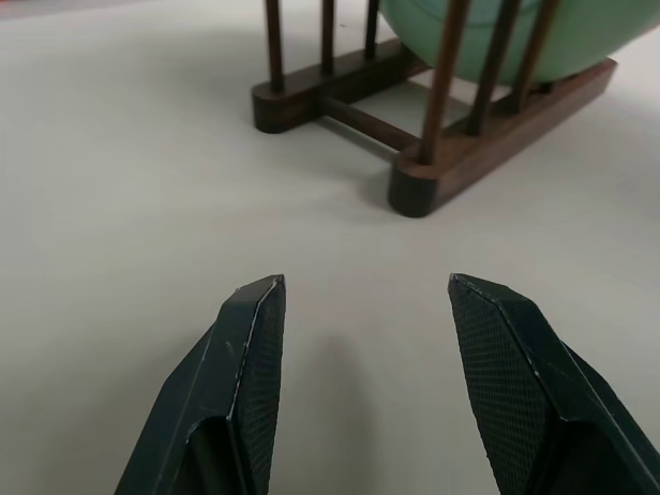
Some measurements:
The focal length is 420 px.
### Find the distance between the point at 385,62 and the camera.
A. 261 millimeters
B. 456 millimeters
A.

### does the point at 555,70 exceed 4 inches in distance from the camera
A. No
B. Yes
B.

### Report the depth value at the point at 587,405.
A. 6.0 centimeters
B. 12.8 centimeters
A.

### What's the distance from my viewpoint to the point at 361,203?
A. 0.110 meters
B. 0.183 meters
B.

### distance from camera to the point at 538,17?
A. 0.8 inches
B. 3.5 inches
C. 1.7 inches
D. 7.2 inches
D.

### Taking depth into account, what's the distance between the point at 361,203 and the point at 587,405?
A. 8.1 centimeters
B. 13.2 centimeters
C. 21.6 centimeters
B.

